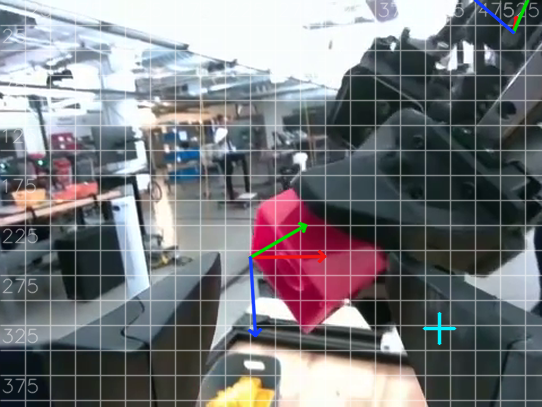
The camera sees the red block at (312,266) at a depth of 0.11 metres.
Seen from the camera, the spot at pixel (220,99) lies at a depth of 5.37 metres.
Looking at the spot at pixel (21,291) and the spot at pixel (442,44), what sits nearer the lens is the spot at pixel (442,44).
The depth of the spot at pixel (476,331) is 0.07 metres.
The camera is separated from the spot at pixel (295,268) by 0.11 metres.
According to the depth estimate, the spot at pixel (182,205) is 5.52 metres from the camera.
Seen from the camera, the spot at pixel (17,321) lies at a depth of 2.85 metres.
